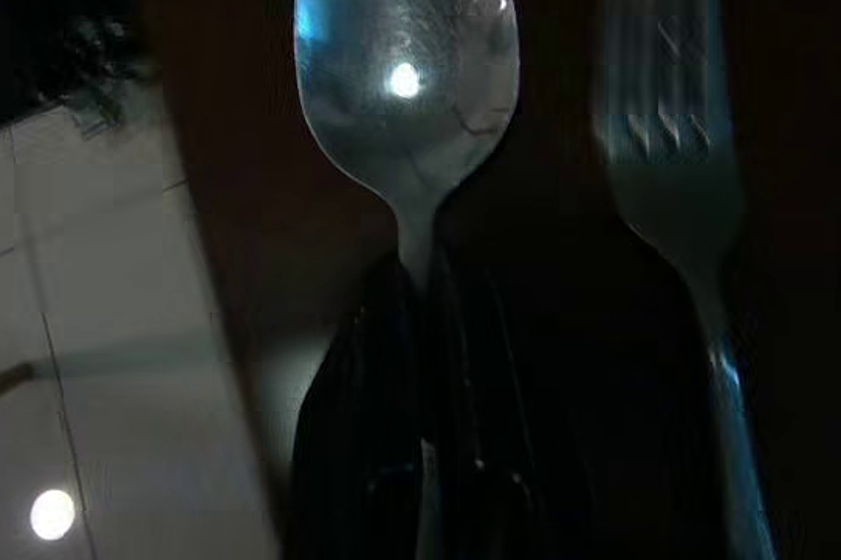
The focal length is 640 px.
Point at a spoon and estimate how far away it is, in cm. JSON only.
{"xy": [405, 20], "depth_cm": 10.8}
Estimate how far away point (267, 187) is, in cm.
11.4
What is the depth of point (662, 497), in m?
0.095
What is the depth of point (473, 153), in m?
0.106
